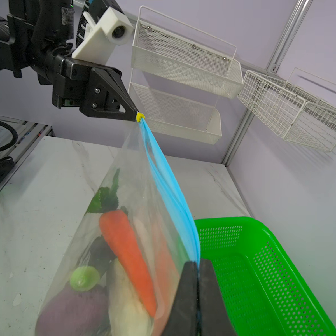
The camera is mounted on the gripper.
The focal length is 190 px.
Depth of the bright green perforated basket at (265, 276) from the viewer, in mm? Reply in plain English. Along the camera's viewing axis, the bright green perforated basket at (265, 276) is 447 millimeters out.
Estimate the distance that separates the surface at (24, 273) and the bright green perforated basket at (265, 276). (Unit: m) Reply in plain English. Between the surface at (24, 273) and the bright green perforated basket at (265, 276), the distance is 0.508 meters.
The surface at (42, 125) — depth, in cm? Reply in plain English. The distance from the camera to the surface at (42, 125) is 74.5 centimeters.
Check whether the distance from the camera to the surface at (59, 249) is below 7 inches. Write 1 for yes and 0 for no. 0
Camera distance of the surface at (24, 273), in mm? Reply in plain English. The camera sees the surface at (24, 273) at a depth of 390 millimeters.
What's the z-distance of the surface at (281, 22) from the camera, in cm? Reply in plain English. The surface at (281, 22) appears at a camera distance of 57.5 centimeters.
